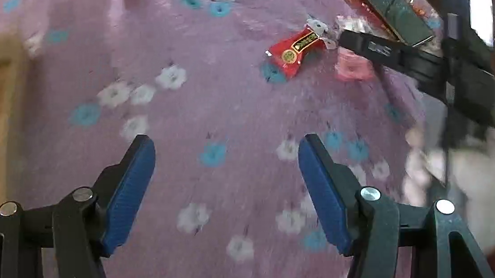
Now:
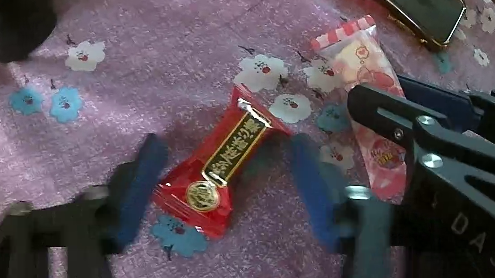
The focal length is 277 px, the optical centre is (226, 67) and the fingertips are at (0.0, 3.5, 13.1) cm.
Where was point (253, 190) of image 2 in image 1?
[309, 66]
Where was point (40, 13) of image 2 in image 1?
out of view
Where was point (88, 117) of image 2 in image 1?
[233, 18]
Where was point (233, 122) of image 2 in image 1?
[304, 34]
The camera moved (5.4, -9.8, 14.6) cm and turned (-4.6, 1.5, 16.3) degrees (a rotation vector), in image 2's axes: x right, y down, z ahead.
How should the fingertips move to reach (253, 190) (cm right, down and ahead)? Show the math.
Match in image 1: (309, 66)
Lens distortion: small
With the camera's turn undone = (309, 66) rotated by (4.6, -1.5, -16.3) degrees = (295, 22)
Parallax in y = 22 − 190 = -168 px
Pixels from centre = 22 − 67 = -45 px
Depth = (focal length × move down − pixels from centre × move ahead) ÷ parallax = (277 × (-9.8) − (-45) × 14.6) ÷ (-168) = (-2714.6 − (-657)) ÷ (-168) = -2057.6 ÷ (-168) = 12.2 cm
Right of the camera ≈ 1.3 cm
Down from the camera ≈ 5.8 cm
From the fingertips = (right, down, depth) − fingertips = (1.3, 5.8, 12.2) − (0.0, 3.5, 13.1) = (1.3, 2.3, -0.9) cm
Between the fingers? no
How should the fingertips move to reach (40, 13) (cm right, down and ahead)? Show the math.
Match in image 1: out of view, so can't triangulate
Estimated depth ≈ 15.0 cm
Right of the camera ≈ -12.2 cm
Down from the camera ≈ -3.5 cm
From the fingertips = (right, down, depth) − fingertips = (-12.2, -3.5, 15.0) − (0.0, 3.5, 13.1) = (-12.2, -7.0, 1.9) cm
Between the fingers? no
